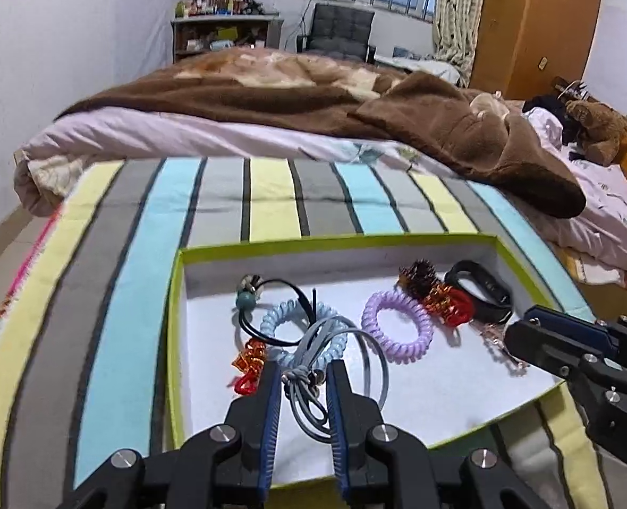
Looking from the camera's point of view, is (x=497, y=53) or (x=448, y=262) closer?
(x=448, y=262)

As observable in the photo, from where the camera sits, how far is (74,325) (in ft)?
0.588

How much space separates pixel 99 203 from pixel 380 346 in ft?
0.972

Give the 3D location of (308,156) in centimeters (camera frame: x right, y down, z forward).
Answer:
(-0.7, -16.2, 52.1)

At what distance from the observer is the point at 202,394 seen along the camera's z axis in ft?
0.539

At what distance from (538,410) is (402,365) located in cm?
12.1

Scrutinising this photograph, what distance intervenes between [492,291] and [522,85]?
6.591ft

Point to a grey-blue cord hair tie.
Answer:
(307,355)

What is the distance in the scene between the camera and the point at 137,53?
59.15 inches

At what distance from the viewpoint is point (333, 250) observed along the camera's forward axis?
0.789 feet

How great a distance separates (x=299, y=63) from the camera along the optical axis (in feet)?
3.449

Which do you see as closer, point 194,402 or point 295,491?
point 295,491

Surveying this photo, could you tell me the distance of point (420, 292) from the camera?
0.236 meters

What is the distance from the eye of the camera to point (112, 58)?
128.9cm

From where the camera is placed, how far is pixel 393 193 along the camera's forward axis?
14.19 inches

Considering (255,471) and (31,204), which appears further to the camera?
(31,204)

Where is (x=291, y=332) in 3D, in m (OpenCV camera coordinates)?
(-0.014, 0.050, 0.204)

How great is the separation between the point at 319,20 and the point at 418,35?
77.3 cm
